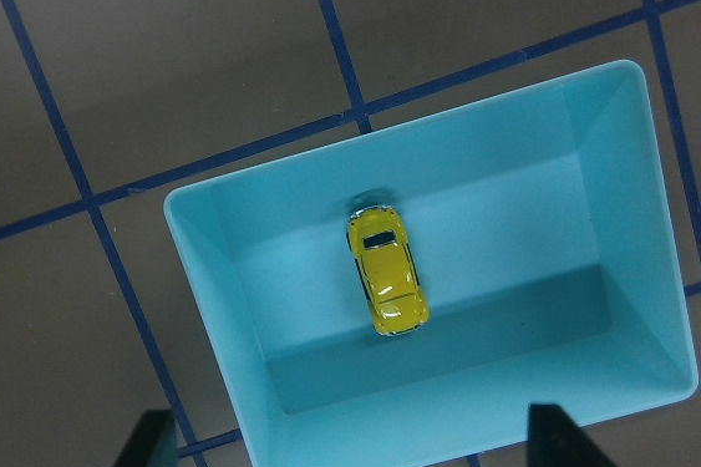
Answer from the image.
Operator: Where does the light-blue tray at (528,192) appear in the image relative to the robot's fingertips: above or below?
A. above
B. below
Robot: A.
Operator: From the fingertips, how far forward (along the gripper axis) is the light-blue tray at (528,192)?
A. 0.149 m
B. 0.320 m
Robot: B.
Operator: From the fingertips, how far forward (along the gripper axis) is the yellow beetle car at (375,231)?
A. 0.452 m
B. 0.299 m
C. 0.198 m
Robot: B.
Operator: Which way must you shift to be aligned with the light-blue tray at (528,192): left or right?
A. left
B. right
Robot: B.
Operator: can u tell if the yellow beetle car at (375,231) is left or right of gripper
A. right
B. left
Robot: A.
